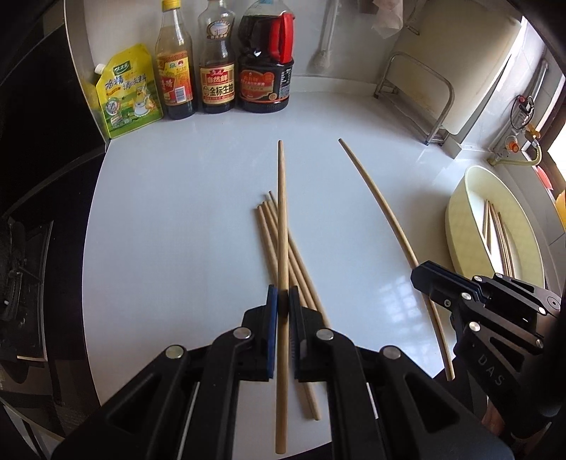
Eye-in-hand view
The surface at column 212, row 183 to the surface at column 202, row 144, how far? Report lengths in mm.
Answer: 91 mm
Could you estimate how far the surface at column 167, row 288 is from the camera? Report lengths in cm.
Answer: 19.9 cm
